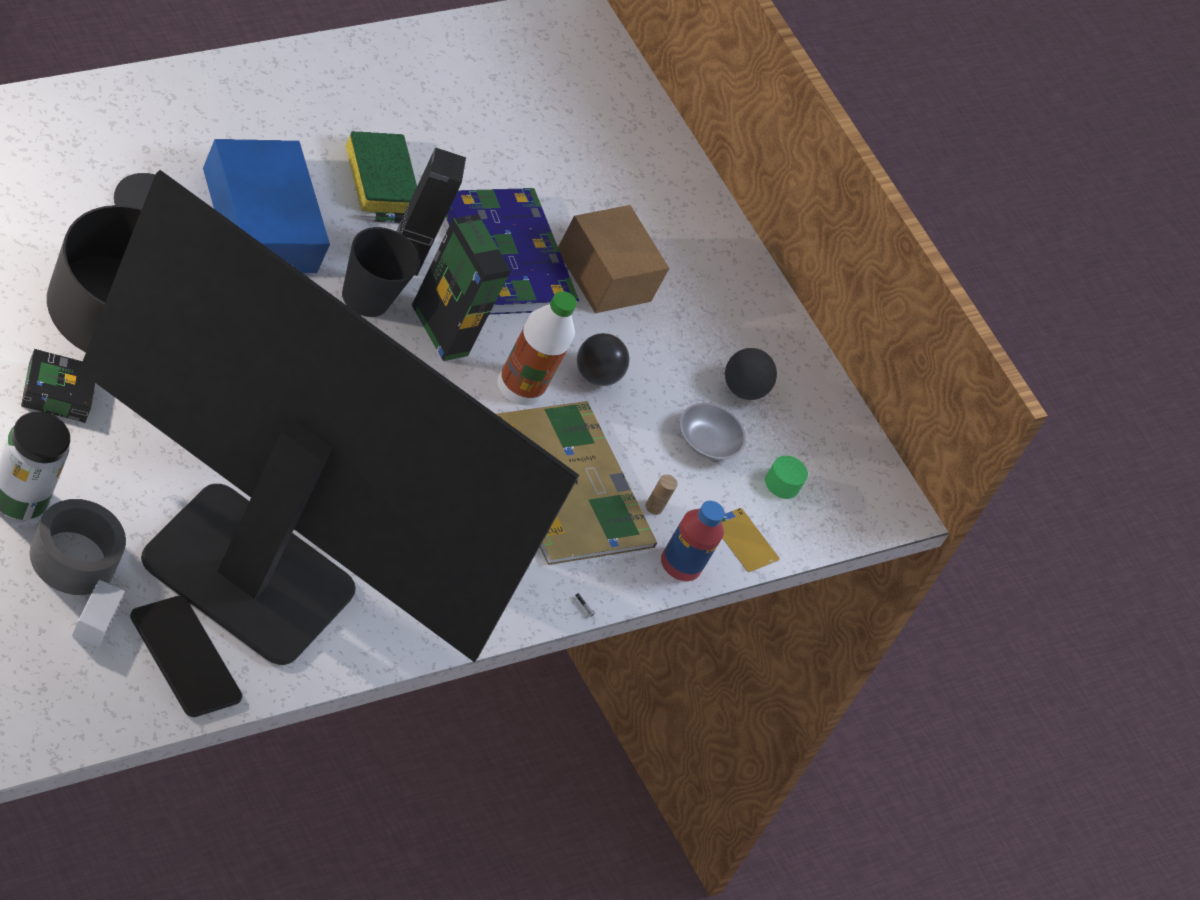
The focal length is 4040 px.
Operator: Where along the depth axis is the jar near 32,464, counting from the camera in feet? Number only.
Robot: 15.0
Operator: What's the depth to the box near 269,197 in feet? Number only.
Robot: 16.5
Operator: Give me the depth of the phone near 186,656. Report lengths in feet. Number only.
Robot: 15.1
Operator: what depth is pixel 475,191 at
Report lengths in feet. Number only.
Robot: 17.1
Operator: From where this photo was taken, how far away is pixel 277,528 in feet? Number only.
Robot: 15.1
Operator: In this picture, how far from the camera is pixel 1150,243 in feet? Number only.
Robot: 22.8
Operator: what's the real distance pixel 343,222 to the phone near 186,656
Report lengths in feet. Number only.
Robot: 2.4
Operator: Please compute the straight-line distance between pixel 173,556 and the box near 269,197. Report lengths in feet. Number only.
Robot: 1.8
